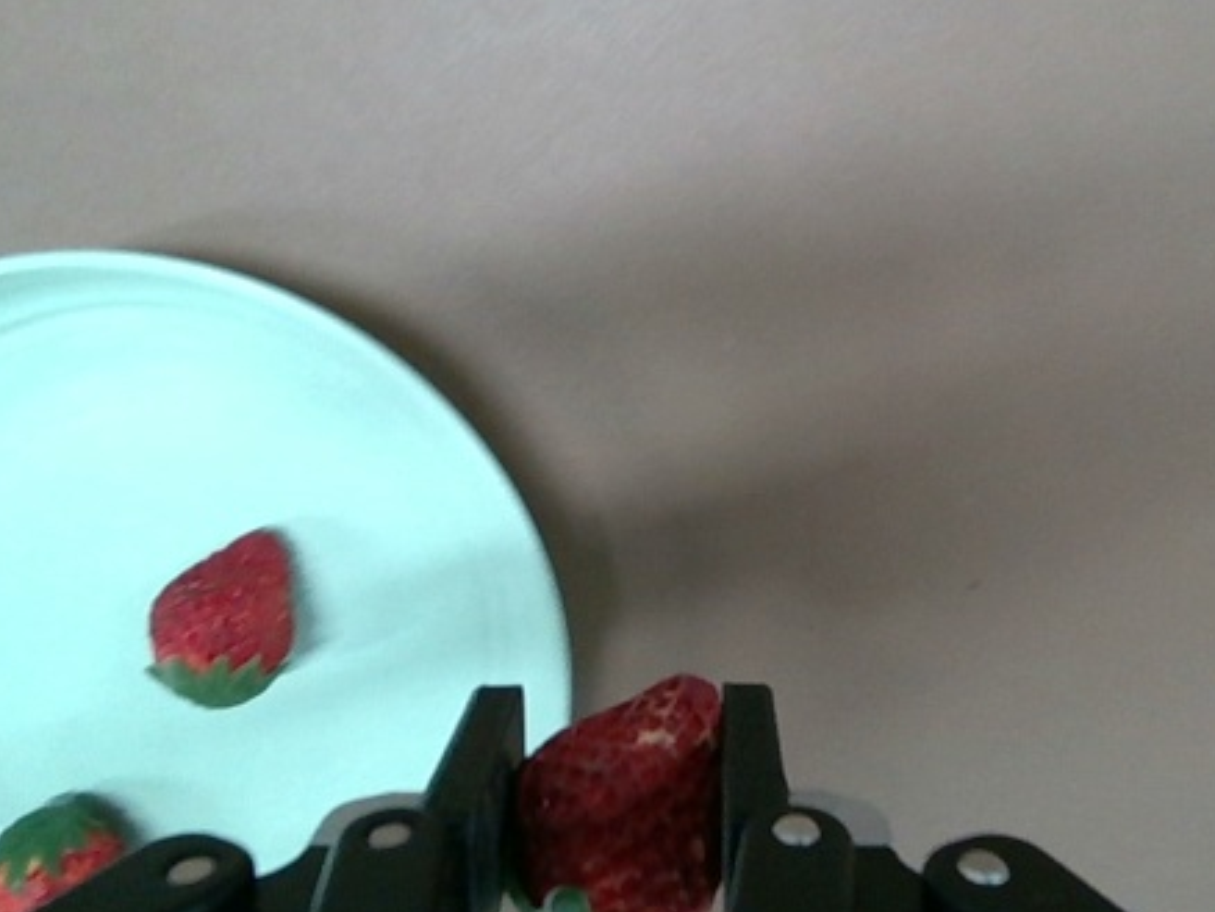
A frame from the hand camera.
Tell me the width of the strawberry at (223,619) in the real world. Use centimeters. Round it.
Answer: 3
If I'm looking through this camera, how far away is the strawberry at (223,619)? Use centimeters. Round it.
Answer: 24
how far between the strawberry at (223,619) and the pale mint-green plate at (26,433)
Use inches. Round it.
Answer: 3
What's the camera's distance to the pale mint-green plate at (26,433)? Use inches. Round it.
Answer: 10
